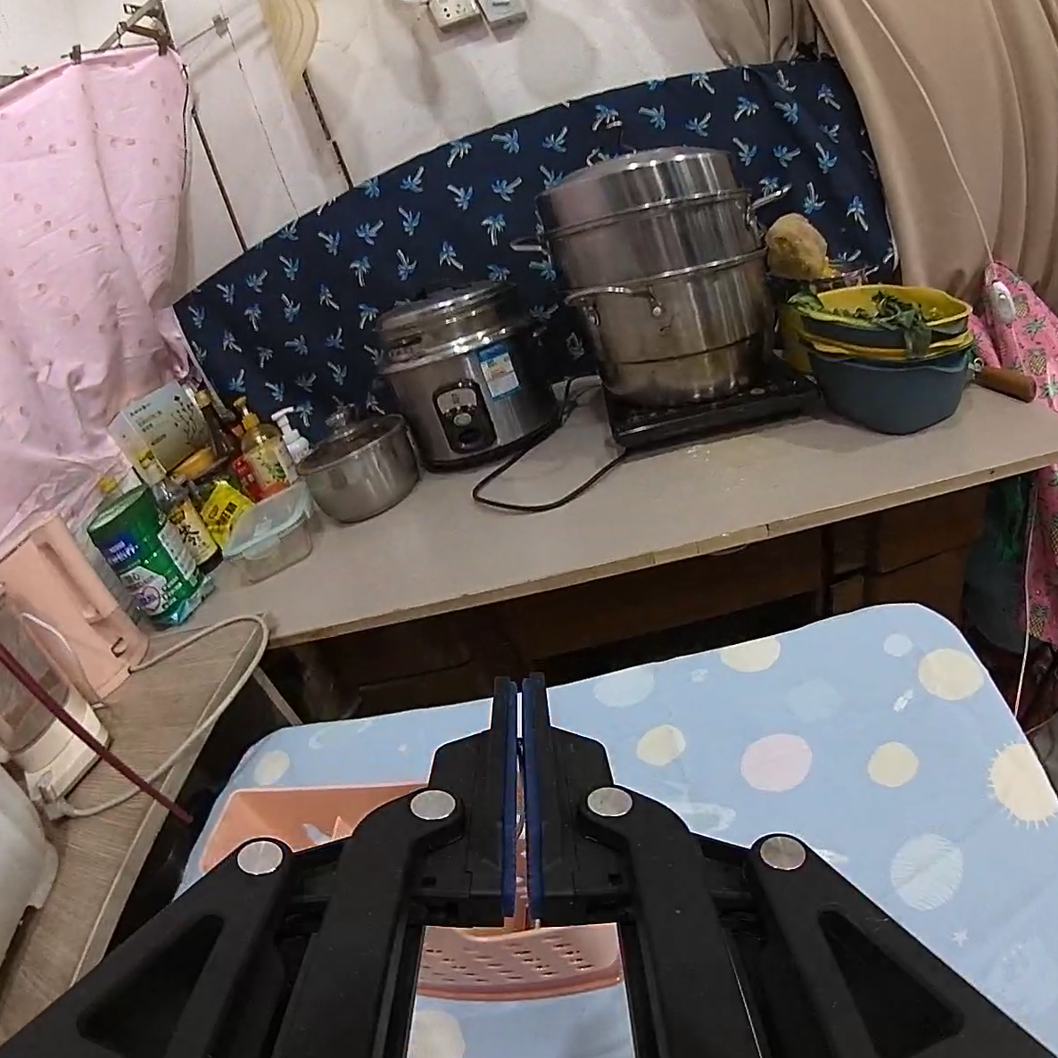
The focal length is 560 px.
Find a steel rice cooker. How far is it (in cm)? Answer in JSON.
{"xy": [459, 351], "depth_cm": 73.6}
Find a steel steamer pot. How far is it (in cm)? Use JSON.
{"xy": [652, 238], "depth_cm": 54.2}
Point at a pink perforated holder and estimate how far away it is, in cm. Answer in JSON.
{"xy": [508, 963], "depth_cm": 21.4}
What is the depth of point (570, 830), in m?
0.07
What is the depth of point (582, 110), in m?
0.73
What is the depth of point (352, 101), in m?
0.81
